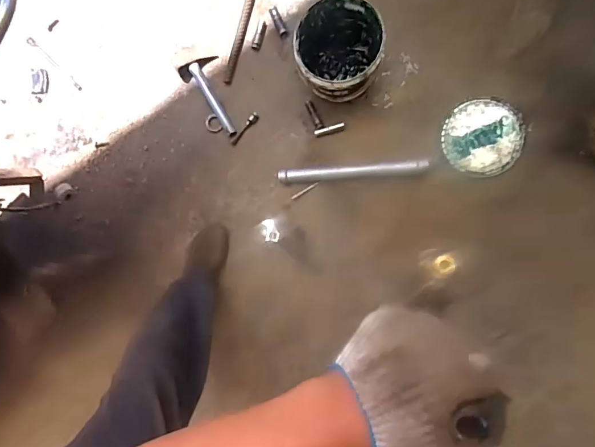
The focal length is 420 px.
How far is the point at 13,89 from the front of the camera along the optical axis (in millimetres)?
1219

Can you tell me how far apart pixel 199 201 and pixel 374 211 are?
0.478 metres

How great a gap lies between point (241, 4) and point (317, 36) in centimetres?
25.4

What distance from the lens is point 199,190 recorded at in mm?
1152

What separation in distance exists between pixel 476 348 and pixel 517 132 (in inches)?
21.89

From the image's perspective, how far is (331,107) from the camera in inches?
43.99

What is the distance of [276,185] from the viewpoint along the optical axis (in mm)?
1126

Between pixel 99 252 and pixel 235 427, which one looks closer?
pixel 235 427

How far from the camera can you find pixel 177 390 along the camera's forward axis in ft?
2.061

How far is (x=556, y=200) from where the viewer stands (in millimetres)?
1065

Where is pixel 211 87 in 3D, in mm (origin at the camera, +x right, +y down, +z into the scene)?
(-239, -378, 1154)

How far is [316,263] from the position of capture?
1.115 metres

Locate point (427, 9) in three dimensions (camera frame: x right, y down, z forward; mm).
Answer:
(324, -536, 1069)

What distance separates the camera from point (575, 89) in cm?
99.7

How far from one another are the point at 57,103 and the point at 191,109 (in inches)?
16.66

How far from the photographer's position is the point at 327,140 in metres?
1.115

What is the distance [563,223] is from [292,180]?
2.225 ft

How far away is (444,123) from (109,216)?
93.5 centimetres

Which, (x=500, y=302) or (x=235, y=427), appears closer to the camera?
(x=235, y=427)

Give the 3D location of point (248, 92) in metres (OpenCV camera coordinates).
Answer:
(-0.135, -0.358, 1.146)
